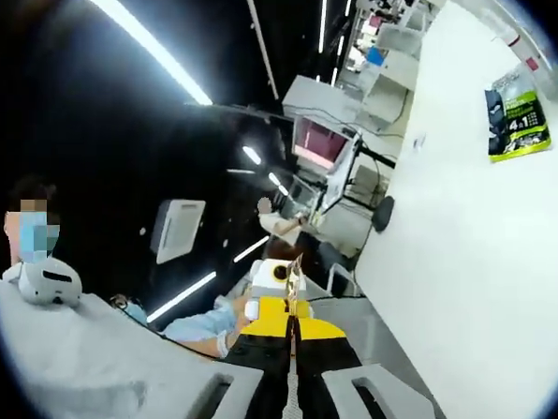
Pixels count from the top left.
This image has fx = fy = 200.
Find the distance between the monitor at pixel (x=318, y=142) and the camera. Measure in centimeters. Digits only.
78.6
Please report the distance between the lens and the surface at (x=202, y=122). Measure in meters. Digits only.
2.462
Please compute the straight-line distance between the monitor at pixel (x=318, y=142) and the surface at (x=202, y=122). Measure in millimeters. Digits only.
2294
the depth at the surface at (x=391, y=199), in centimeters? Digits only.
43.8
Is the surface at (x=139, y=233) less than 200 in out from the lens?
yes
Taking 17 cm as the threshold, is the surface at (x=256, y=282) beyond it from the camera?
yes
